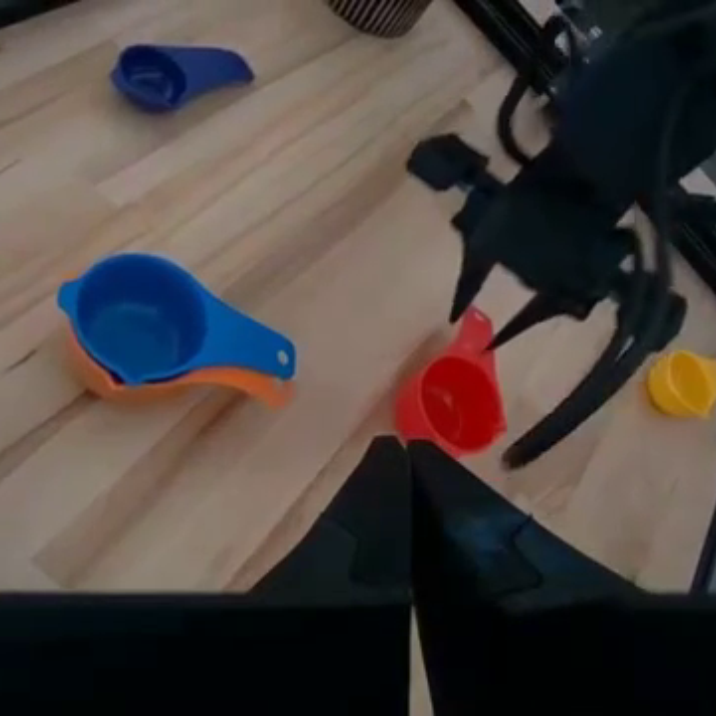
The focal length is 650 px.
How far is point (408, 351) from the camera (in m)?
0.53
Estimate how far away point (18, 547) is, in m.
0.35
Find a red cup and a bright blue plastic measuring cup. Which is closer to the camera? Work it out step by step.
Red cup: pixel (452, 396), depth ≈ 50.5 cm
Bright blue plastic measuring cup: pixel (156, 327), depth ≈ 39.8 cm
Comparison: 39.8 < 50.5
Closer: bright blue plastic measuring cup
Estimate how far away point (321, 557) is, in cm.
6.5
